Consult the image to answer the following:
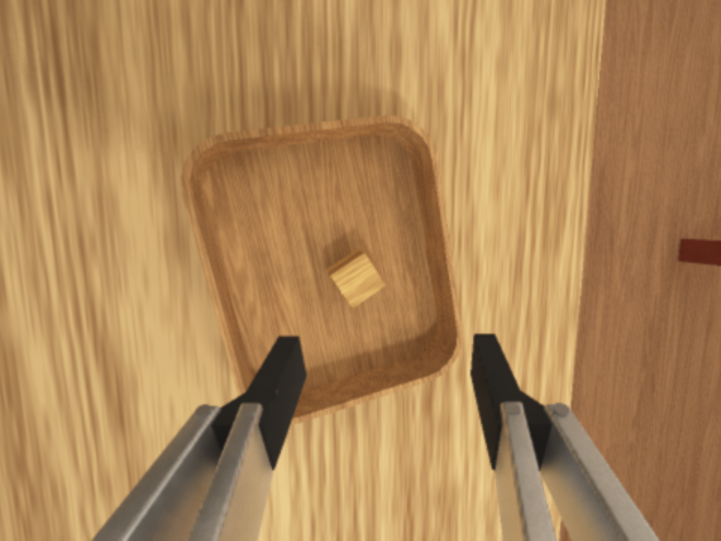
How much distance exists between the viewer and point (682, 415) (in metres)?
1.564

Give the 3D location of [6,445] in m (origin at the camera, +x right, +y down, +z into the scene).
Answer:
(-0.266, 0.134, 0.306)

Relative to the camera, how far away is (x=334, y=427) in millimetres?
356

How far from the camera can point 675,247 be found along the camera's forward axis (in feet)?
4.646

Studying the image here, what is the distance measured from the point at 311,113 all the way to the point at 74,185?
0.185m

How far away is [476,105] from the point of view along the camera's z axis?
0.339m

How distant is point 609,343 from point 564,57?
1457mm

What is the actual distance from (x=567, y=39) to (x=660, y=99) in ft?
4.698

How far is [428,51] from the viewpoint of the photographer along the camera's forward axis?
32.4 cm

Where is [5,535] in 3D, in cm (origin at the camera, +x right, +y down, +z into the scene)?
(-27.5, 20.9, 31.5)

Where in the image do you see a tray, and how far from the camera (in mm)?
(307, 224), 322 mm

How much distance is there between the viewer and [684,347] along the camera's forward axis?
150.7cm

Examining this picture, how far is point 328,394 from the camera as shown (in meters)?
0.323

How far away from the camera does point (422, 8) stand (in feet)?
1.041

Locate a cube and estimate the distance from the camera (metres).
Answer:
[355,277], 0.301 metres

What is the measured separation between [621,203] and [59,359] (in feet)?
5.478
